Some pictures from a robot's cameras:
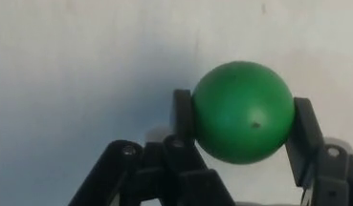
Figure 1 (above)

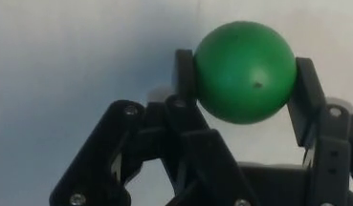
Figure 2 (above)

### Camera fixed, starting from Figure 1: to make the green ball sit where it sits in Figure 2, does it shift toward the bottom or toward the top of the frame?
toward the top

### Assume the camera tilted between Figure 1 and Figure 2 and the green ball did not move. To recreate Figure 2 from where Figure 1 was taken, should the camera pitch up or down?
down

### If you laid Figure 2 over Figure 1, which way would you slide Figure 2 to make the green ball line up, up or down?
down

